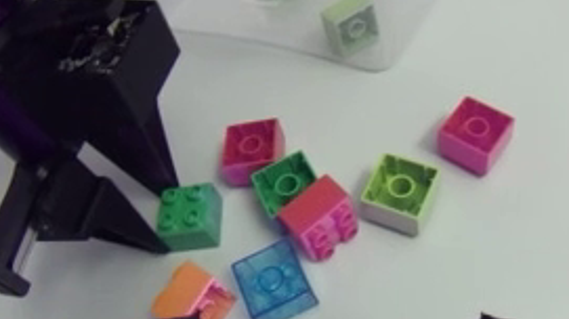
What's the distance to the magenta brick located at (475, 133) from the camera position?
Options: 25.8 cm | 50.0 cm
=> 25.8 cm
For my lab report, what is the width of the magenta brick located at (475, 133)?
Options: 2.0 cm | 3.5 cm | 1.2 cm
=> 3.5 cm
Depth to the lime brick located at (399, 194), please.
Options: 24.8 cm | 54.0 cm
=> 24.8 cm
